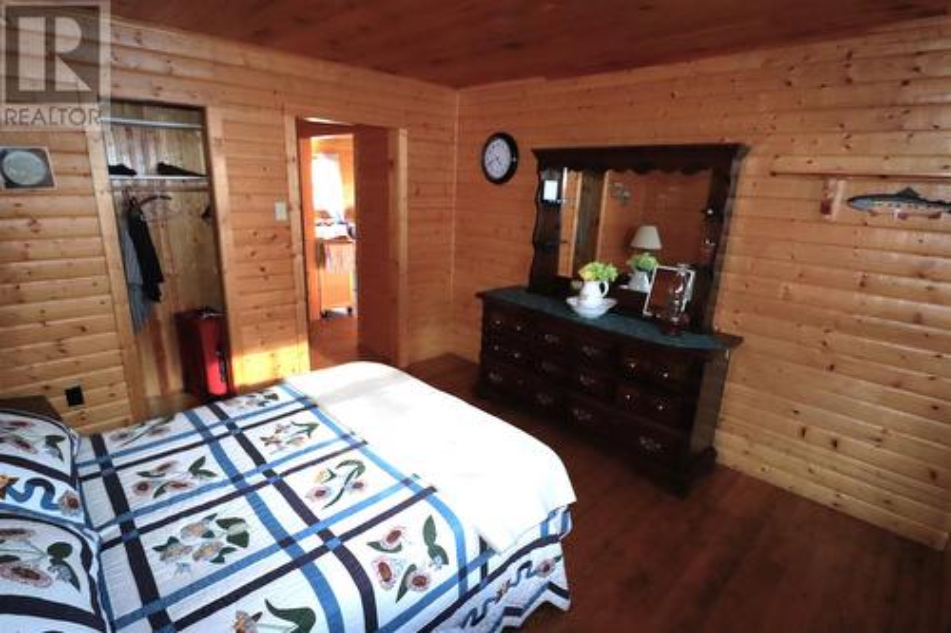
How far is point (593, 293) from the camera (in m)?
2.955
